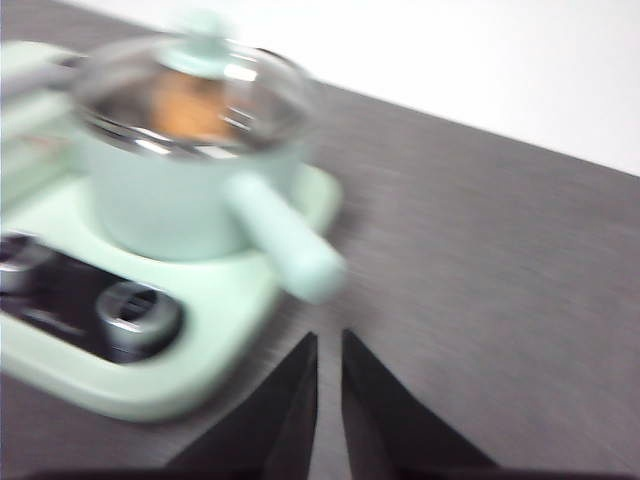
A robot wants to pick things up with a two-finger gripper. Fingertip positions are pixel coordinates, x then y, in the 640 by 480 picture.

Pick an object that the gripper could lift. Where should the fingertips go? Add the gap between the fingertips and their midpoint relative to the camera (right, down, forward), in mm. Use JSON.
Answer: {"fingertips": [[81, 333], [192, 313]], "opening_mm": 56, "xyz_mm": [-104, 47, 249]}

